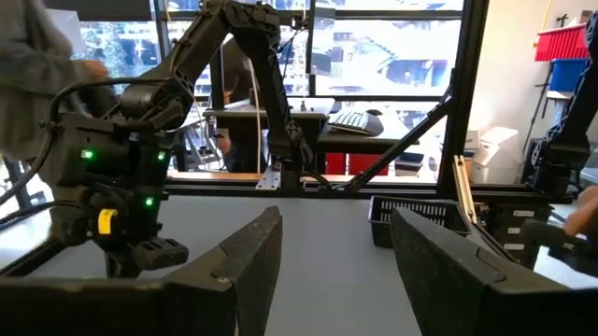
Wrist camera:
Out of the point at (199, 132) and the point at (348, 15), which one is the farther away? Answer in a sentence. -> I'd go with the point at (348, 15).
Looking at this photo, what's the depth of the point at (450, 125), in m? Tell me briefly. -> Approximately 0.65 metres.
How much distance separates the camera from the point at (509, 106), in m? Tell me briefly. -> Depth: 3.01 metres.
